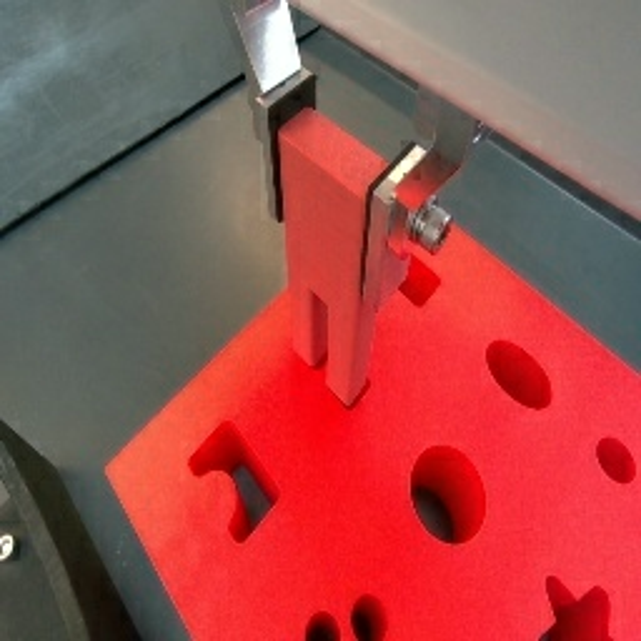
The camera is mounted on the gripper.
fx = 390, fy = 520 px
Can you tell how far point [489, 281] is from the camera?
9.4 inches
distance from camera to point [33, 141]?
12.7 inches
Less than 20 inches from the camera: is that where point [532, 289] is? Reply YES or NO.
YES
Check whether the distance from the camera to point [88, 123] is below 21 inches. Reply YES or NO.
YES
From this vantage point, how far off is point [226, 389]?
8.1 inches
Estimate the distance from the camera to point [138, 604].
8.2 inches
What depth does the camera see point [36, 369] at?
10.4 inches
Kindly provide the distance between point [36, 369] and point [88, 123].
6.9 inches
